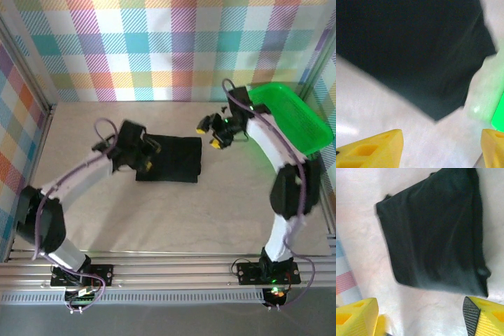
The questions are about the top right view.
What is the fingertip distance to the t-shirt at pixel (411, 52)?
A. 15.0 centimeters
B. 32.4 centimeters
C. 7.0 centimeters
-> A
